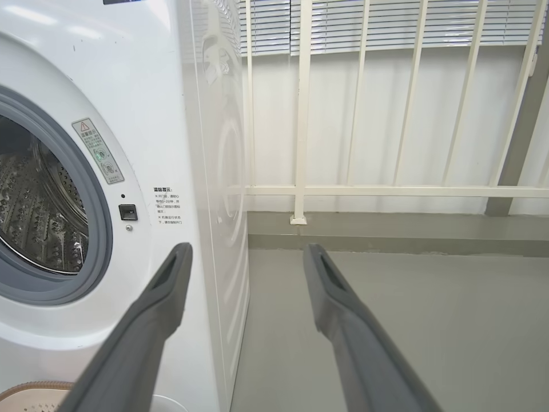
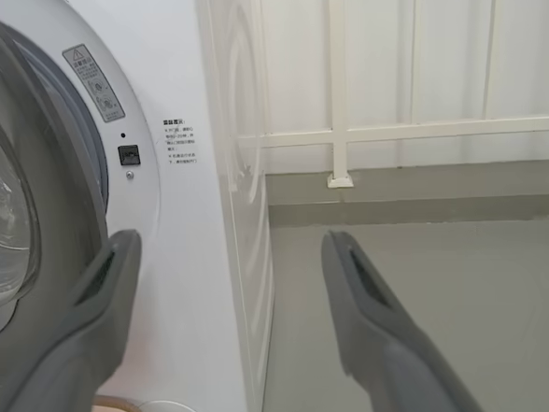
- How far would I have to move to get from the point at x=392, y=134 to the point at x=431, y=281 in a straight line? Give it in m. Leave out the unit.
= 0.53
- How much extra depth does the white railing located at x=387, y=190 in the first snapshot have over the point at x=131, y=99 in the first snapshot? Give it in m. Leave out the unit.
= 1.05
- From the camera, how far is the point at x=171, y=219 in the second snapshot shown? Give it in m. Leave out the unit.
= 0.50
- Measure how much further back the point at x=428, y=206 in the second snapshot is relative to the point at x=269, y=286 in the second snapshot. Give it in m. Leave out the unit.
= 0.38
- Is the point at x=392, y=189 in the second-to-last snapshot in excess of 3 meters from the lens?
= No.
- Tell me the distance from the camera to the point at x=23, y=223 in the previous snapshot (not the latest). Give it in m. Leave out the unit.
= 0.62
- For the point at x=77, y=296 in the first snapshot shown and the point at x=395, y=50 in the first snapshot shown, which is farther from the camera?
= point at x=395, y=50 in the first snapshot shown
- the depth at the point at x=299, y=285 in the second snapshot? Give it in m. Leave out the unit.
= 1.10
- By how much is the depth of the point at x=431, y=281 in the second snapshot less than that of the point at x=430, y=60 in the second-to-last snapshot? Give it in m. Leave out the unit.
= 0.20
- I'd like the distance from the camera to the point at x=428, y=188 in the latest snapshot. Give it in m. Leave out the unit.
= 1.41
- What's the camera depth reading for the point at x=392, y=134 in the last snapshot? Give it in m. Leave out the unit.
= 1.45
